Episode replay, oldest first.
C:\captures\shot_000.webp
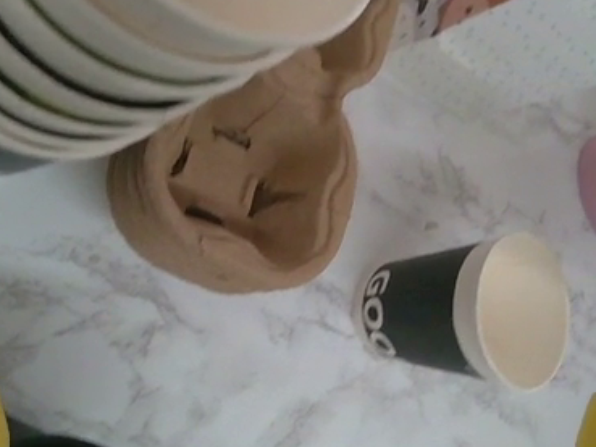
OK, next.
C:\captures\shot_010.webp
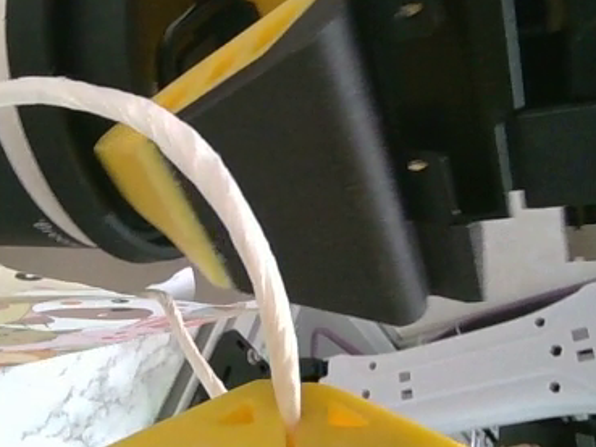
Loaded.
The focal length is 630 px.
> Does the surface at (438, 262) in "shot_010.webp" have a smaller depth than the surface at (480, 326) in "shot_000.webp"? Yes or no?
Yes.
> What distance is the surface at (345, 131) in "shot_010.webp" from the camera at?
8.8 centimeters.
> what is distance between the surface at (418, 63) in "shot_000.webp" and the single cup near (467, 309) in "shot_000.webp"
19.5 centimeters.
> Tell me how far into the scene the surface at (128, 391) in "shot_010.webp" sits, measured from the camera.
47.0 centimeters.
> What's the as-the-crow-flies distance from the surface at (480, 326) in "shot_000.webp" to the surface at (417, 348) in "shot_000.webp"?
5.4 centimeters.
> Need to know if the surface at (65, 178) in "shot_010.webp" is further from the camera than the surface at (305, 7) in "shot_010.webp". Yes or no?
Yes.
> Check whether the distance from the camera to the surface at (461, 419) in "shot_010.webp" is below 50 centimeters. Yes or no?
Yes.
